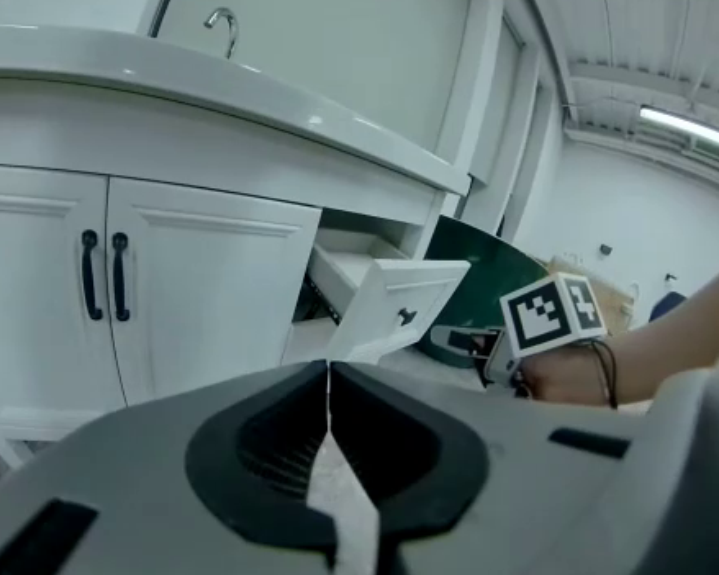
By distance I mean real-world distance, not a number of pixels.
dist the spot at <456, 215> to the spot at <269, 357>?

Approximately 239.6 cm.

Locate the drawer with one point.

<382, 300>

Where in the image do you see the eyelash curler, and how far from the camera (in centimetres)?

I don't see any eyelash curler in this image.

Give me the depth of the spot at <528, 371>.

Approximately 24.0 cm.

